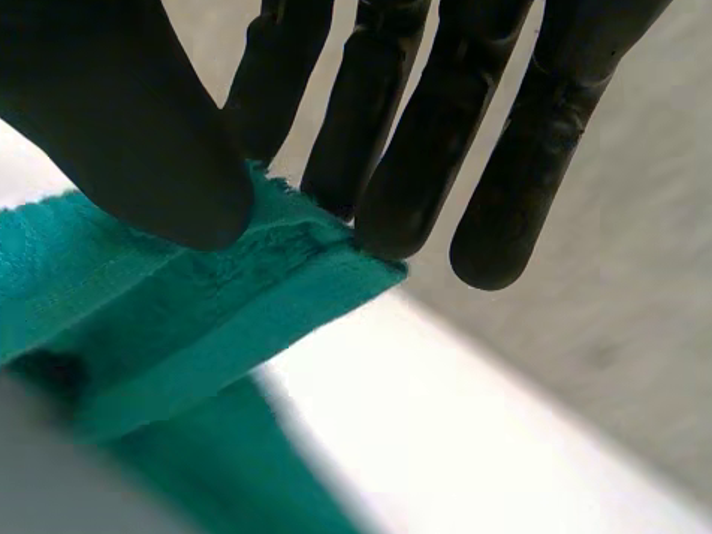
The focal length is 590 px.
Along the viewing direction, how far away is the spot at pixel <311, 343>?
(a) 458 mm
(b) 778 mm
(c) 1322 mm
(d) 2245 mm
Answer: (a) 458 mm
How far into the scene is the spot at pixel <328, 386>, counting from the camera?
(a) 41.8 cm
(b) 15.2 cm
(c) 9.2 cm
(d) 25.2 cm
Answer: (a) 41.8 cm
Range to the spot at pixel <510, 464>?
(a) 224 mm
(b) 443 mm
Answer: (b) 443 mm
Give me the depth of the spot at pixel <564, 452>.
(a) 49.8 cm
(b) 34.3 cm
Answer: (a) 49.8 cm
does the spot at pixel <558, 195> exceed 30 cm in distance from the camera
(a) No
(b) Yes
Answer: (b) Yes
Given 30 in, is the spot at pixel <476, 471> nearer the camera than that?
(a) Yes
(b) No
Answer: (a) Yes
